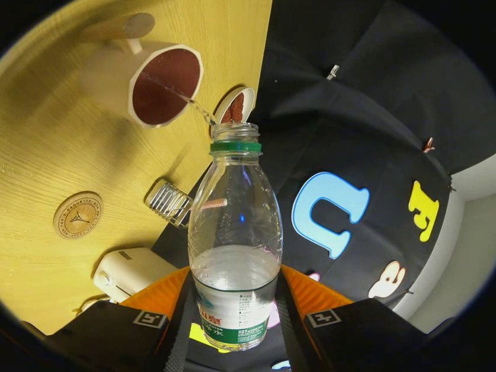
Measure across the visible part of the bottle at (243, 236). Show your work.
Physical span: about 5.4 cm
Edges: (188, 236), (282, 236)
Span in the image = 282 - 188 = 94 px
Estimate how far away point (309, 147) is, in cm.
74.4
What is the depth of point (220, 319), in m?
0.10
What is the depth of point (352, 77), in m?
0.64
